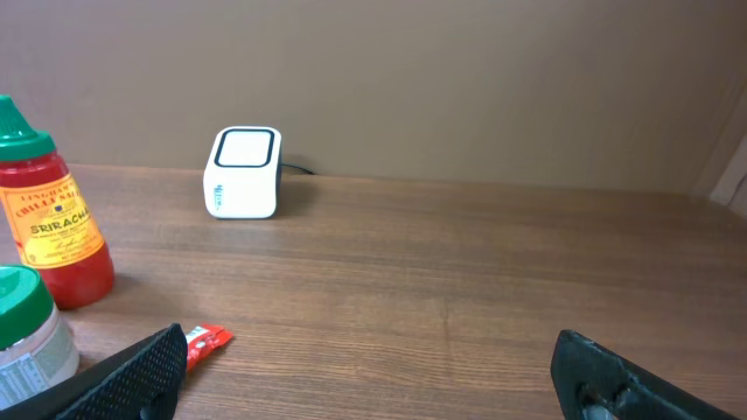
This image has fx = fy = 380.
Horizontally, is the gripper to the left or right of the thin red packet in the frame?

Right.

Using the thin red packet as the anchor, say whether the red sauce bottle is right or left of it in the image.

Left.

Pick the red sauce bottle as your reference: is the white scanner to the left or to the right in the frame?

Right.

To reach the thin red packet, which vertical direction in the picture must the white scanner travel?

Down.

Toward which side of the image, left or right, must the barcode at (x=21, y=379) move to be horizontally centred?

Right.

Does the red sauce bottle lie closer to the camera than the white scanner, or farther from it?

Closer.

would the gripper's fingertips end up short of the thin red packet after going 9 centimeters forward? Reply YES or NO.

YES.

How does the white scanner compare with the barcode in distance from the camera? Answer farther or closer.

Farther.

